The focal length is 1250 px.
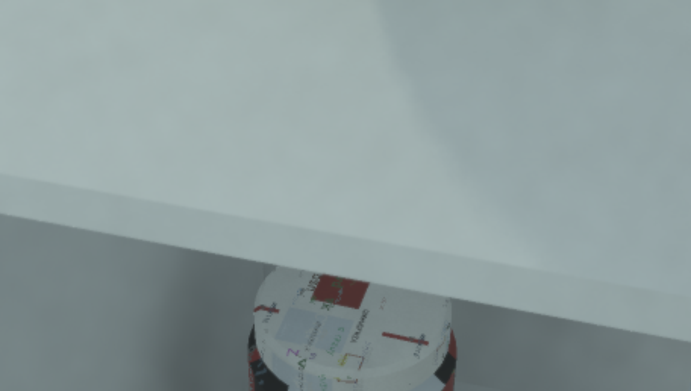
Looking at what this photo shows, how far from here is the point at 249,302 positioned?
0.54m

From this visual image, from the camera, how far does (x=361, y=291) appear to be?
0.42 metres

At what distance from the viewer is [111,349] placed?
0.39 meters

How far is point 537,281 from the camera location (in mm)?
203

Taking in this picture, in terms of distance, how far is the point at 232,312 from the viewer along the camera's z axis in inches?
20.22

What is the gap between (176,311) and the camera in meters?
0.44

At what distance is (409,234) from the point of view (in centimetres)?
20.8

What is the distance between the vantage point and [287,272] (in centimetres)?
42.4

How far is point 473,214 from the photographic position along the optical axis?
0.21m
